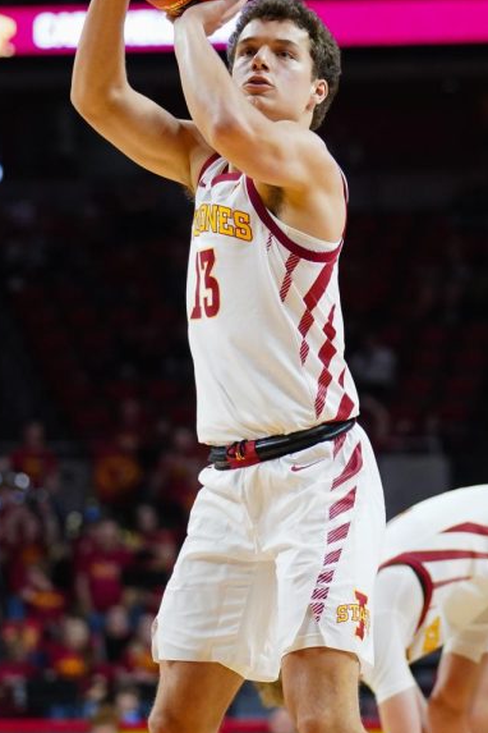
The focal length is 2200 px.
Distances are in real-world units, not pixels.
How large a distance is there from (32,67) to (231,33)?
20.3 meters

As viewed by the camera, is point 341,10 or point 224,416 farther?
point 341,10

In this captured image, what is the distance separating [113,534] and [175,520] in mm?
1599

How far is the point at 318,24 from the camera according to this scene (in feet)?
20.6

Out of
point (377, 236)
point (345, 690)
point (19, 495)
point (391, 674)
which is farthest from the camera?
point (377, 236)

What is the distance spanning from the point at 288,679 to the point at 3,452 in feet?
64.4

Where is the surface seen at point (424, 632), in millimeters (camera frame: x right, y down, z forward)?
(653, 960, 7926)

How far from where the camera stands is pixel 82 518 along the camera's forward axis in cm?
2334

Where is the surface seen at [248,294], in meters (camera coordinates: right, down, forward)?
(0.01, -0.19, 5.97)

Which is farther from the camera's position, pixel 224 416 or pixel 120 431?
pixel 120 431

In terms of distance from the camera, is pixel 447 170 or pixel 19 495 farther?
pixel 447 170

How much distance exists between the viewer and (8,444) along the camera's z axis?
84.7 ft

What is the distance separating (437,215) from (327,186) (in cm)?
2221

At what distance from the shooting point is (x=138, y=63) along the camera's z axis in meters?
25.7

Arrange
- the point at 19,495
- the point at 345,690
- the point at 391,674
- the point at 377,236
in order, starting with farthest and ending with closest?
1. the point at 377,236
2. the point at 19,495
3. the point at 391,674
4. the point at 345,690

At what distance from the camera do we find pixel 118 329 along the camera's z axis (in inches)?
1063

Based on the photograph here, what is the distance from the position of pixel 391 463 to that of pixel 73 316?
17.3ft

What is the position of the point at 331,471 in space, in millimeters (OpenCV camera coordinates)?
(237, 284, 5955)

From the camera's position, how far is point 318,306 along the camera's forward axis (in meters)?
6.01

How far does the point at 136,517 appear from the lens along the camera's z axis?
2287 centimetres

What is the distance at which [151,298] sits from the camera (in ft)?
89.6

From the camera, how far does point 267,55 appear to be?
6.17 metres

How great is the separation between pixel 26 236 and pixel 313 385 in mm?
23019
